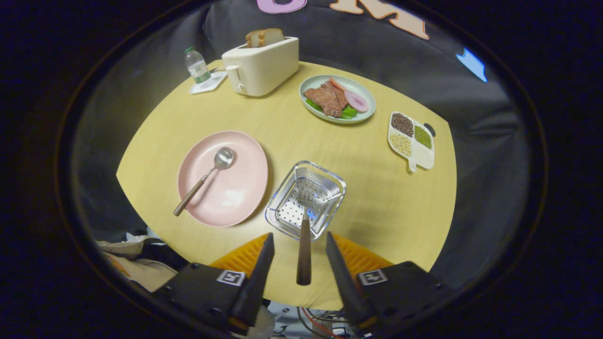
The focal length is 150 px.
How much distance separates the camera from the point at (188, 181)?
Roughly 10.6 in from the viewpoint.
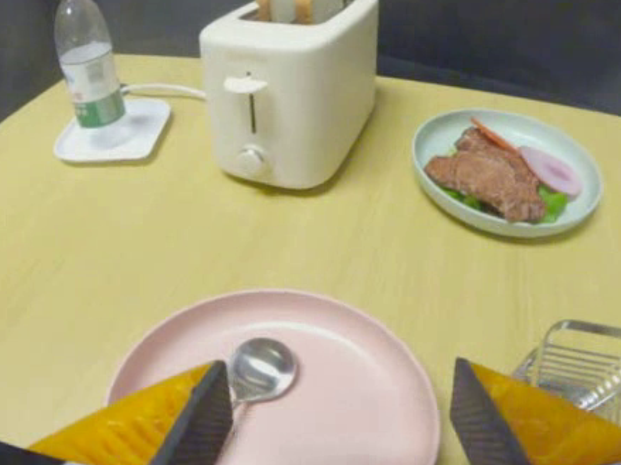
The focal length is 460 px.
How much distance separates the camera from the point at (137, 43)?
Roughly 33.4 in from the viewpoint.
